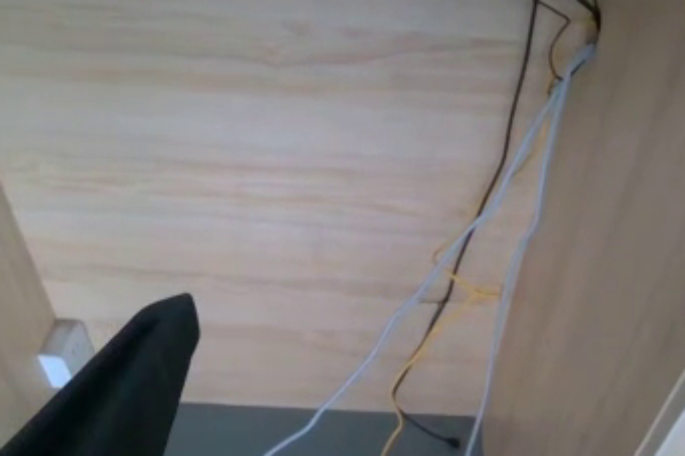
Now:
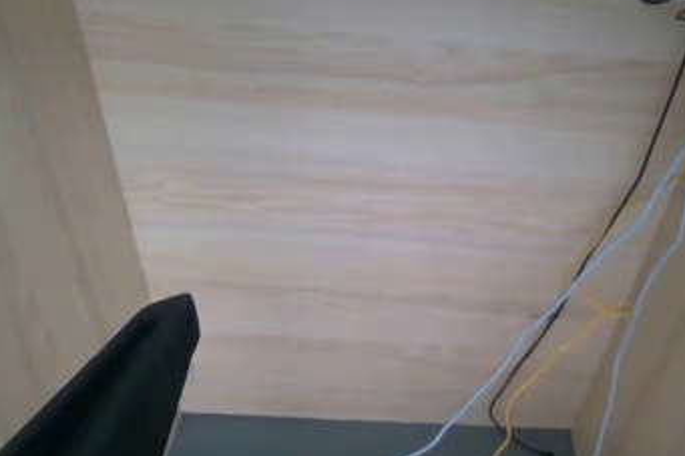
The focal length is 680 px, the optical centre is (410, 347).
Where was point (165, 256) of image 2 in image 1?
[49, 239]
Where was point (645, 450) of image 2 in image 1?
[521, 434]
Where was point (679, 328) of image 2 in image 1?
[547, 310]
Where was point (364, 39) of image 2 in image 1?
[209, 18]
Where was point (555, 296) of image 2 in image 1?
[438, 279]
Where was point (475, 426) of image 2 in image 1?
[375, 412]
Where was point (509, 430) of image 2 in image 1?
[415, 417]
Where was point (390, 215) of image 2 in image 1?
[264, 198]
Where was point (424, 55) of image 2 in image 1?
[271, 34]
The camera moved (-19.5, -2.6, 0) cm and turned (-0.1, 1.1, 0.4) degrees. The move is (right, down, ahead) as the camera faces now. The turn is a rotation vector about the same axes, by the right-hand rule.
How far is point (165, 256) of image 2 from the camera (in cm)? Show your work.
Same point in image 1: (49, 239)
Lens distortion: small
With the camera's turn undone = (49, 239) rotated by (0.1, -1.1, -0.4) degrees = (31, 239)
Parallax in x = 31 − 165 = -134 px
Pixels from centre = 31 − 410 = -379 px
Depth = (focal length × move right − pixels from centre × move ahead) ÷ parallax = (680 × (-19.5) − (-379) × 0) ÷ (-134) = (-13260 − 0) ÷ (-134) = -13260 ÷ (-134) = 99.0 cm
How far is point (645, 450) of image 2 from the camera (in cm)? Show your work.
Same point in image 1: (521, 434)
Lens distortion: small
With the camera's turn undone = (521, 434) rotated by (0.1, -1.1, -0.4) degrees = (508, 432)
Parallax in x = 508 − 645 = -137 px
Pixels from centre = 508 − 410 = 98 px
Depth = (focal length × move right − pixels from centre × move ahead) ÷ parallax = (680 × (-19.5) − 98 × 0) ÷ (-137) = (-13260 − 0) ÷ (-137) = -13260 ÷ (-137) = 96.8 cm
